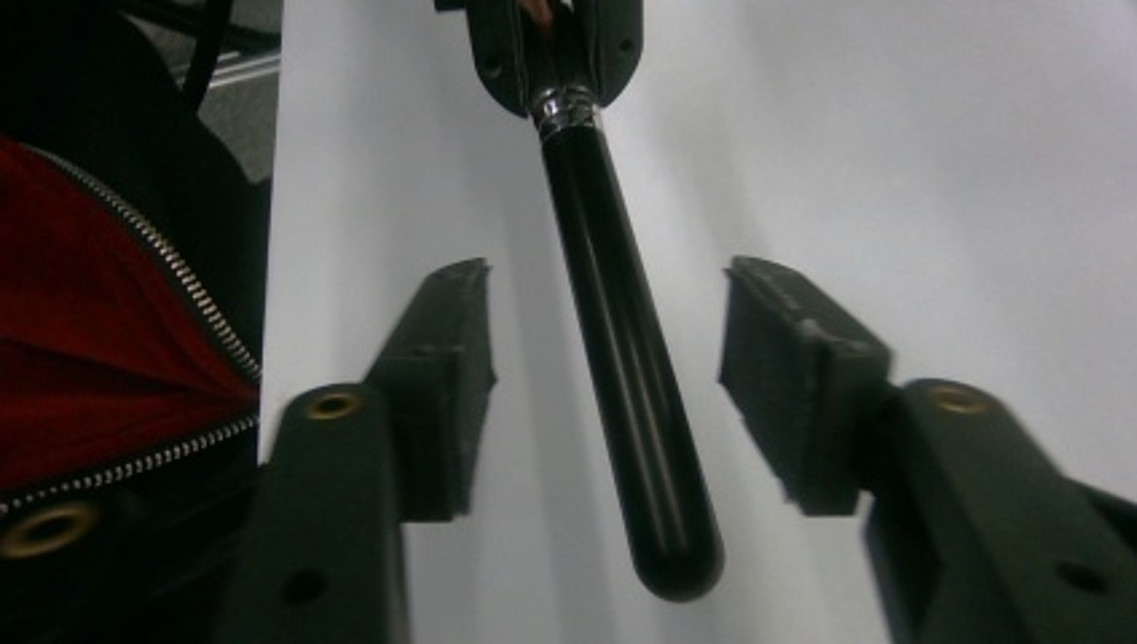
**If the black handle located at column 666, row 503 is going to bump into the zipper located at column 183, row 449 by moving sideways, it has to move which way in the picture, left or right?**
left

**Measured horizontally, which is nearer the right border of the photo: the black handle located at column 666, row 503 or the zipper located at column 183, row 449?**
the black handle

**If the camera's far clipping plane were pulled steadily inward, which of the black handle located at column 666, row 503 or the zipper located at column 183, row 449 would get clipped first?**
the zipper

